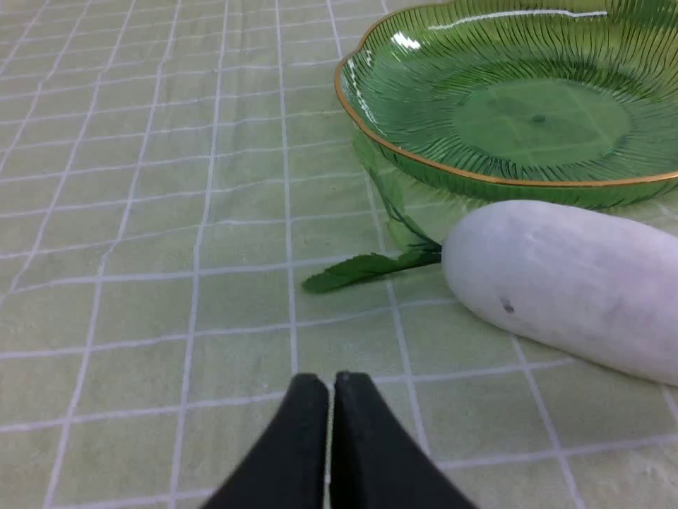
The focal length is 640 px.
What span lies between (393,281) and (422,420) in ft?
0.256

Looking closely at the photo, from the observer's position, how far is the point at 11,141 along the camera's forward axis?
443mm

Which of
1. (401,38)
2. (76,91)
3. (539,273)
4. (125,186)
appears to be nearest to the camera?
(539,273)

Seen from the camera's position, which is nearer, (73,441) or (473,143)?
(73,441)

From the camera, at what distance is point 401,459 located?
85 millimetres

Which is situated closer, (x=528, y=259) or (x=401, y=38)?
(x=528, y=259)

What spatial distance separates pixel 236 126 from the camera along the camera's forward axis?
0.435 m

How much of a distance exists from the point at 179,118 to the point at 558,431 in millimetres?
326

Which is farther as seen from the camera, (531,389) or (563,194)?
(563,194)

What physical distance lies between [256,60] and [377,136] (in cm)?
20.4

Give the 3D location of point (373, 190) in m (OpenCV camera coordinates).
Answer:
(0.020, -0.037, 0.365)

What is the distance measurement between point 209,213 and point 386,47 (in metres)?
0.177

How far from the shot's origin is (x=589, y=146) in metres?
0.383

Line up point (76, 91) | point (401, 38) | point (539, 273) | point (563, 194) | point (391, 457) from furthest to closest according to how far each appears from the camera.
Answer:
1. point (76, 91)
2. point (401, 38)
3. point (563, 194)
4. point (539, 273)
5. point (391, 457)

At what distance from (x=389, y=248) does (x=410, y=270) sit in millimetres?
19

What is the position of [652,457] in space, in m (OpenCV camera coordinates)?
(0.113, 0.073, 0.235)

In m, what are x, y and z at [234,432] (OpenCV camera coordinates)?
(-0.042, 0.071, 0.254)

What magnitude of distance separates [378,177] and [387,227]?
38 millimetres

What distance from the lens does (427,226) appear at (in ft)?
1.103

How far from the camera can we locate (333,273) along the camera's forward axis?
316mm

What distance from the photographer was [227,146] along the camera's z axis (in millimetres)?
416

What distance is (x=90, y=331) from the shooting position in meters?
0.299

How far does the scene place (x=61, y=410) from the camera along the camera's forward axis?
26.7 centimetres
